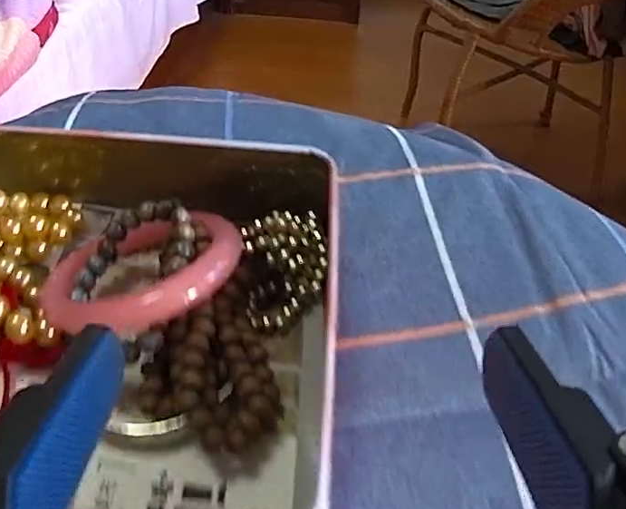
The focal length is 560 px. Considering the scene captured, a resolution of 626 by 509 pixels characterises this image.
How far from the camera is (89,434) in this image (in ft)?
0.300

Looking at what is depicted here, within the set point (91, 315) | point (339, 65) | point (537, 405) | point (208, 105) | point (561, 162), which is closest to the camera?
point (537, 405)

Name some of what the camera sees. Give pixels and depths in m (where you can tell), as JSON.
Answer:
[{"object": "blue checked cloth", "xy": [495, 259], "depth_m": 0.232}, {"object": "gold bead strand", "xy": [2, 240]}, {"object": "pink bangle", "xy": [142, 304]}]

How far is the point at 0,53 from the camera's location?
0.604 m

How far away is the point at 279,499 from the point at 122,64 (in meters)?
1.125

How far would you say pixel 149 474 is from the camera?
0.160 meters

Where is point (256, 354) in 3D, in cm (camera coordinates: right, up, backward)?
(-1.8, -3.2, -17.7)

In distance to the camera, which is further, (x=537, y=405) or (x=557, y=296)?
(x=557, y=296)

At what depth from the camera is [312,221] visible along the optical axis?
0.214m

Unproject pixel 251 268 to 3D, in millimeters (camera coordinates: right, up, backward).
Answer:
(-22, -5, -201)

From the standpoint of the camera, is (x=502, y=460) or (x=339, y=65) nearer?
(x=502, y=460)

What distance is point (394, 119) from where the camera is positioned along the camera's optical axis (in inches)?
58.36

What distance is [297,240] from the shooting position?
8.06 inches

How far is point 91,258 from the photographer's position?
0.200m

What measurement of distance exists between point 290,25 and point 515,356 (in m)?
1.988

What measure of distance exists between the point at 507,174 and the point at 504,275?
0.069 m

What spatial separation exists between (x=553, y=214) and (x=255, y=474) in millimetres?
180

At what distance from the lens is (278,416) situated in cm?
17.5
